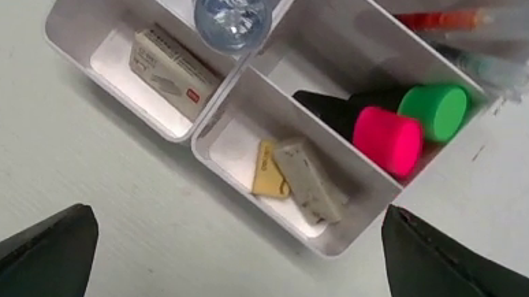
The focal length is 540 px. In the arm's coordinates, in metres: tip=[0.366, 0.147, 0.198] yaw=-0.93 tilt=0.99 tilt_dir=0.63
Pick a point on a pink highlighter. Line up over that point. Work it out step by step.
Pink highlighter: at (384, 136)
Where the gripper would land: (244, 214)
Offset right in the picture: about 0.063 m
Offset up in the picture: about 0.036 m
Picture right, in the arm's axes = (cos(yaw), sin(yaw)) = (cos(-0.93), sin(-0.93)) = (0.598, -0.802)
Picture up, in the arm's axes = (-sin(yaw), cos(yaw)) = (0.802, 0.598)
Move = offset right * picture right + offset up * picture up = 0.063 * (0.598, -0.802) + 0.036 * (0.802, 0.598) = (0.067, -0.029) m
Goal = tip + move = (0.366, 0.147) + (0.067, -0.029) = (0.433, 0.118) m
Length of the move = sqrt(0.067^2 + (-0.029)^2) = 0.073 m
Lined up before moving (within 0.02 m)? 0.073 >= 0.02, so no
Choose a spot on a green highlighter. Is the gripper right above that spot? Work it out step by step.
Green highlighter: at (439, 106)
Where the gripper would land: (244, 214)
Offset right in the picture: about 0.084 m
Offset up in the picture: about 0.048 m
Picture right, in the arm's axes = (cos(yaw), sin(yaw)) = (cos(-0.93), sin(-0.93)) = (0.598, -0.802)
Picture up, in the arm's axes = (-sin(yaw), cos(yaw)) = (0.802, 0.598)
Move = offset right * picture right + offset up * picture up = 0.084 * (0.598, -0.802) + 0.048 * (0.802, 0.598) = (0.089, -0.039) m
Goal = tip + move = (0.366, 0.147) + (0.089, -0.039) = (0.455, 0.108) m
Length of the move = sqrt(0.089^2 + (-0.039)^2) = 0.097 m
Lined up (within 0.02 m)? 0.097 >= 0.02, so no
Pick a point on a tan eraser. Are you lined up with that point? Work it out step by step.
Tan eraser: at (268, 184)
Where the gripper would land: (244, 214)
Offset right in the picture: about 0.015 m
Offset up in the picture: about 0.018 m
Picture right, in the arm's axes = (cos(yaw), sin(yaw)) = (cos(-0.93), sin(-0.93)) = (0.598, -0.802)
Picture up, in the arm's axes = (-sin(yaw), cos(yaw)) = (0.802, 0.598)
Move = offset right * picture right + offset up * picture up = 0.015 * (0.598, -0.802) + 0.018 * (0.802, 0.598) = (0.023, -0.001) m
Goal = tip + move = (0.366, 0.147) + (0.023, -0.001) = (0.389, 0.146) m
Length of the move = sqrt(0.023^2 + (-0.001)^2) = 0.023 m
Lined up (within 0.02 m)? 0.023 >= 0.02, so no
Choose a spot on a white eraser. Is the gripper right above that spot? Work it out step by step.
White eraser: at (317, 197)
Where the gripper would land: (244, 214)
Offset right in the picture: about 0.044 m
Offset up in the picture: about 0.010 m
Picture right, in the arm's axes = (cos(yaw), sin(yaw)) = (cos(-0.93), sin(-0.93)) = (0.598, -0.802)
Picture up, in the arm's axes = (-sin(yaw), cos(yaw)) = (0.802, 0.598)
Move = offset right * picture right + offset up * picture up = 0.044 * (0.598, -0.802) + 0.010 * (0.802, 0.598) = (0.034, -0.029) m
Goal = tip + move = (0.366, 0.147) + (0.034, -0.029) = (0.400, 0.118) m
Length of the move = sqrt(0.034^2 + (-0.029)^2) = 0.045 m
Lined up (within 0.02 m)? 0.045 >= 0.02, so no
